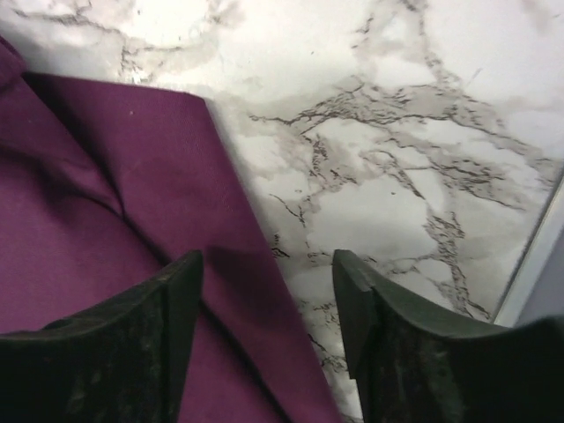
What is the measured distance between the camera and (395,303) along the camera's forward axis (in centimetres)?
8.6

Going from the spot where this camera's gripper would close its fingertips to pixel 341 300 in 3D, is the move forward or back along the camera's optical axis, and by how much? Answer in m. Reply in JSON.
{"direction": "back", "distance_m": 0.020}

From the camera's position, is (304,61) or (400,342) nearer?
(400,342)

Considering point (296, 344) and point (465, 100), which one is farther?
point (296, 344)

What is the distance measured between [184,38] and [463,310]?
177 millimetres

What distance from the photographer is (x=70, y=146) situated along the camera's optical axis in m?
0.15

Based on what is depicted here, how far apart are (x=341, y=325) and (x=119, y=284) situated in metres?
0.10

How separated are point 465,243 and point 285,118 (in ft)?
0.32

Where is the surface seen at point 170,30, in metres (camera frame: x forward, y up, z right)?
(0.147, 0.078, -0.048)

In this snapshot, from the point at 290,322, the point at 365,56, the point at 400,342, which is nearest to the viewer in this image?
the point at 400,342

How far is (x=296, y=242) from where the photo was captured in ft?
0.54

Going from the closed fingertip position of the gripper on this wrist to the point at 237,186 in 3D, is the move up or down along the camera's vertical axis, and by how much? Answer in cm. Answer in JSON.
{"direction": "up", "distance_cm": 3.0}

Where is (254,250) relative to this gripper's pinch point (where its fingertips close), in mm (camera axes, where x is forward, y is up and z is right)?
(12, 1, -7)

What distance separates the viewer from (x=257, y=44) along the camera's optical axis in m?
0.14

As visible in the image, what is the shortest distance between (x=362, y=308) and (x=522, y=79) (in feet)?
0.39

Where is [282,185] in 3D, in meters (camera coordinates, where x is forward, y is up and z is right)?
(0.158, 0.013, -0.001)

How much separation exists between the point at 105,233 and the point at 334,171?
0.11 meters

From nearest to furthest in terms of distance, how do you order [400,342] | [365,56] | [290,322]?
[400,342]
[365,56]
[290,322]

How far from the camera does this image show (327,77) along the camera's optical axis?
14.6 cm

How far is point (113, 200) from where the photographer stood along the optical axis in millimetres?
158

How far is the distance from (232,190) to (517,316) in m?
0.15

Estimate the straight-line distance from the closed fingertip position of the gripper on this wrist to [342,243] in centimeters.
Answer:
3.6

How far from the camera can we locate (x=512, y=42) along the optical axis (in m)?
0.14

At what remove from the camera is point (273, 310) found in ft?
0.54

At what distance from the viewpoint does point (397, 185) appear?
0.504 feet

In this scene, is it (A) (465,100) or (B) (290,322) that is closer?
(A) (465,100)

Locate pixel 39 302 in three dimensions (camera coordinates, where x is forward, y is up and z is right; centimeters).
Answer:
(15.7, -4.1, -11.2)
